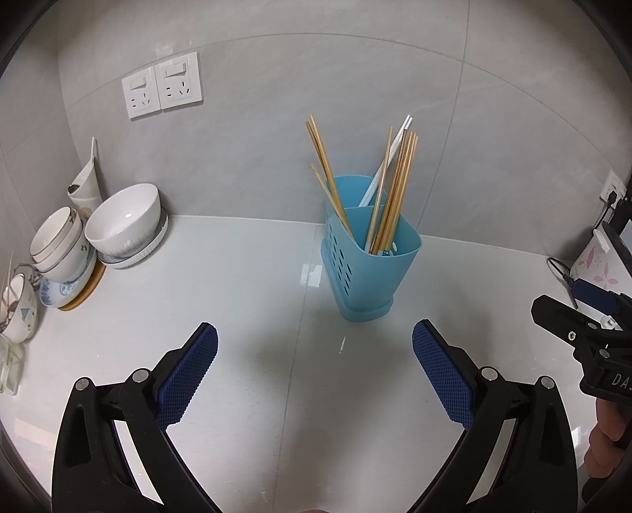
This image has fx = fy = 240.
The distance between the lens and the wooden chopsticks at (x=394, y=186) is 284 millimetres.
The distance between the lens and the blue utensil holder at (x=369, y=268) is 246 millimetres.
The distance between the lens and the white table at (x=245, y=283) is 367 millimetres.
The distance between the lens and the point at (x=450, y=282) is 379 millimetres.
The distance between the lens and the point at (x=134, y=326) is 299 millimetres.
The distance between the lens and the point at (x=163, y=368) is 69 millimetres.
